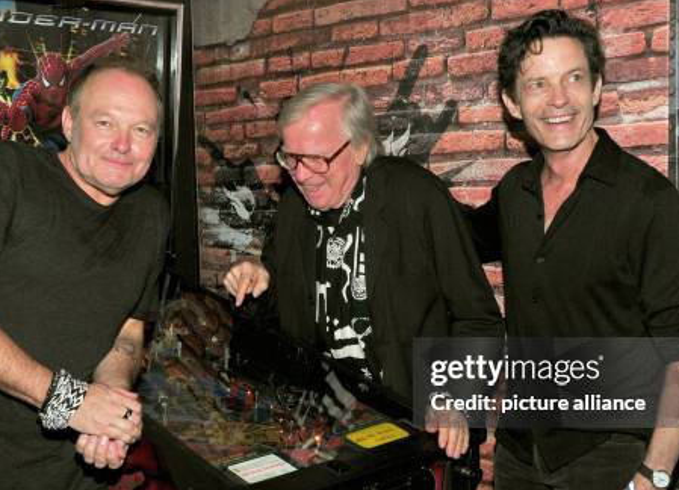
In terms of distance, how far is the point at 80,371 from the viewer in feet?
5.64

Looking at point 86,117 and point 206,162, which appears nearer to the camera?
point 86,117

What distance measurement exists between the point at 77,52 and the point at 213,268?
51.9 inches

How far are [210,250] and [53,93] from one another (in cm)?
124

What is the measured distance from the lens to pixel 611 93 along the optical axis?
2.17 m

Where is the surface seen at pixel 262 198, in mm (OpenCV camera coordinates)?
(-356, -212, 3308)

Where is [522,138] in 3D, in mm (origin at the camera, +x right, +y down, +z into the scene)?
(605, -352, 2394)

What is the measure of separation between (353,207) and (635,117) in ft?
2.88

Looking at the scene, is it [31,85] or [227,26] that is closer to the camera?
[31,85]

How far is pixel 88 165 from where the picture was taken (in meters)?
1.71

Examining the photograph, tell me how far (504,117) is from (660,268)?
3.25ft

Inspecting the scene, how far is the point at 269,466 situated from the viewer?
140 centimetres

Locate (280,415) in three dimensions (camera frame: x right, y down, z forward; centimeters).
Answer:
(-14, 41, 173)

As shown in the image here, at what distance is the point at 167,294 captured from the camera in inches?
86.8

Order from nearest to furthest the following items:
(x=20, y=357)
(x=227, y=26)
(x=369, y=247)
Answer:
1. (x=20, y=357)
2. (x=369, y=247)
3. (x=227, y=26)

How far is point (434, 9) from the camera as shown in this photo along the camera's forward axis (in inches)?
102

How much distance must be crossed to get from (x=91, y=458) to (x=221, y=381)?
49cm

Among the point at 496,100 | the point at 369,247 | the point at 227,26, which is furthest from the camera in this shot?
the point at 227,26

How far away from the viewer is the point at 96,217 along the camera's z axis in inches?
69.0

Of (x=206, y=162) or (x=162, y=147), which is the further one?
(x=206, y=162)

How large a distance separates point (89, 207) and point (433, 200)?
919 mm

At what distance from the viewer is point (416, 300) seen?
6.54ft

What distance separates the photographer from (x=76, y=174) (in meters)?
1.77
